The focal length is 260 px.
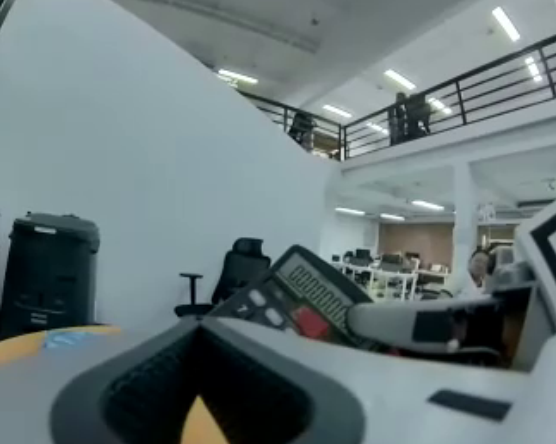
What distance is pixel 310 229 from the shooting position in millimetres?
2994

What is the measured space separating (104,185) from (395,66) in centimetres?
697.1

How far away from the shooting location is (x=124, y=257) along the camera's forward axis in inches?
75.97

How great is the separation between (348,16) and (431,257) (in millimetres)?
7677

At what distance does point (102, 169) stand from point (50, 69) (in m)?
1.121

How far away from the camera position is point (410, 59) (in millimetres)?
5522

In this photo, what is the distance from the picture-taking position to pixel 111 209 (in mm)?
1862

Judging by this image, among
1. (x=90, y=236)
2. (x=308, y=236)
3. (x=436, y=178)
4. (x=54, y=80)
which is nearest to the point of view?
(x=90, y=236)

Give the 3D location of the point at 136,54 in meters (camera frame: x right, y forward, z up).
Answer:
(-1.293, 1.933, 1.639)

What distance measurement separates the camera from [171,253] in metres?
2.153

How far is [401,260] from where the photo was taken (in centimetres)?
761.2

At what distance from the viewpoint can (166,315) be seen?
2127 millimetres

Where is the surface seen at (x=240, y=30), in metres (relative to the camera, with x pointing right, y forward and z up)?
(-0.646, 4.990, 4.381)

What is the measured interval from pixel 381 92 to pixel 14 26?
8.180 metres

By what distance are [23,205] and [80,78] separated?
1273mm

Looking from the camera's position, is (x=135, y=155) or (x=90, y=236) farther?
(x=135, y=155)

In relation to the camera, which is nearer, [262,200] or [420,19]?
[262,200]

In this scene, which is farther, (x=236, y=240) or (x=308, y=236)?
(x=308, y=236)

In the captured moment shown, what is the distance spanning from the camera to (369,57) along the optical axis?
5.080m

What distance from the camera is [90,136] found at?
1741 millimetres

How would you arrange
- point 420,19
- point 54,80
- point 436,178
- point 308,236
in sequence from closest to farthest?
point 54,80
point 308,236
point 420,19
point 436,178

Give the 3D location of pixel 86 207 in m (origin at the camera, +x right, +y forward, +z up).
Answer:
(-1.549, 1.747, 0.088)

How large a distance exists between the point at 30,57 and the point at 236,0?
443.5 cm
